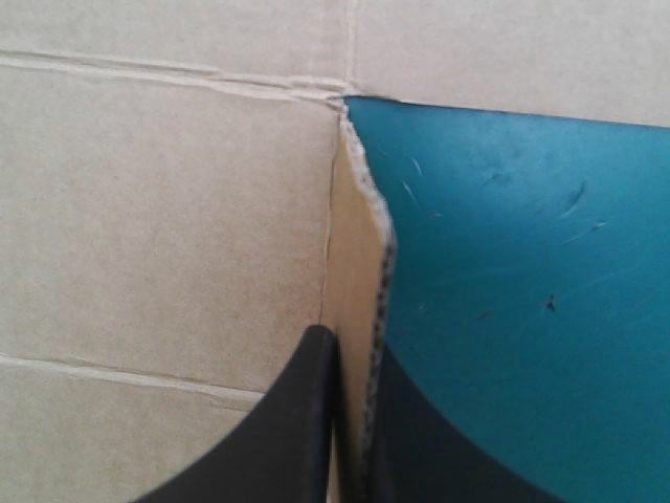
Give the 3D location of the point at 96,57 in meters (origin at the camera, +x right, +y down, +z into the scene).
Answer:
(-0.068, -0.049, 0.150)

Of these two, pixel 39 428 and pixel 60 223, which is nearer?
pixel 60 223

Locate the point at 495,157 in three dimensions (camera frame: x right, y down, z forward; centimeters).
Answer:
(4.5, -1.9, 14.3)

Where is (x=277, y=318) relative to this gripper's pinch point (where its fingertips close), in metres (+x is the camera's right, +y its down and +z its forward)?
(-0.019, -0.003, 0.043)

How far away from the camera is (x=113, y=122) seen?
0.506ft

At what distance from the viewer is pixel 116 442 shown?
0.610 ft

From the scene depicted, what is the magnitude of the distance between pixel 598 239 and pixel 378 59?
7.9 centimetres

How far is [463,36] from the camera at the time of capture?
0.136 meters

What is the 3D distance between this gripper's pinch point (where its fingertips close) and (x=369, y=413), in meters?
0.040

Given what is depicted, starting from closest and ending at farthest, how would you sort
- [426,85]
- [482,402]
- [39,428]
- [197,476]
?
[197,476] < [426,85] < [482,402] < [39,428]

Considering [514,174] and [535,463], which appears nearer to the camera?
[514,174]

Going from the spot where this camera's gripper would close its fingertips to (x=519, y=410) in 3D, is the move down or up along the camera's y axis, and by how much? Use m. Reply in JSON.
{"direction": "down", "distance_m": 0.025}

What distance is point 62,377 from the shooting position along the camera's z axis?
0.594ft

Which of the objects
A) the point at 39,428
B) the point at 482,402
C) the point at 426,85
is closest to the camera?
the point at 426,85

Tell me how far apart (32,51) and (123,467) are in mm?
143

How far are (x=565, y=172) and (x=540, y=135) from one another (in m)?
0.012

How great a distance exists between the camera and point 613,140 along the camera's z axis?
13.9 centimetres

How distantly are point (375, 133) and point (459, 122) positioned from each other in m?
0.023

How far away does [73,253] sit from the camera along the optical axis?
0.550 ft

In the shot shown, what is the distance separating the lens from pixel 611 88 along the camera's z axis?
0.443 ft

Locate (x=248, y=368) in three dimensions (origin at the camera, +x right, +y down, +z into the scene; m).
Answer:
(-0.028, 0.047, 0.171)

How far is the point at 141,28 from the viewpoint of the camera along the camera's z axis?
146 mm

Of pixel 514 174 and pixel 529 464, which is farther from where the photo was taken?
pixel 529 464

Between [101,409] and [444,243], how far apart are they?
0.132 m

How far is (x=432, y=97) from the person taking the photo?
5.55 inches

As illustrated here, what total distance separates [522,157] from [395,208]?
37mm

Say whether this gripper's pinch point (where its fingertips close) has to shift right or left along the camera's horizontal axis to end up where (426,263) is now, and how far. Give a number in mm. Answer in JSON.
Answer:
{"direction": "right", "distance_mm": 26}
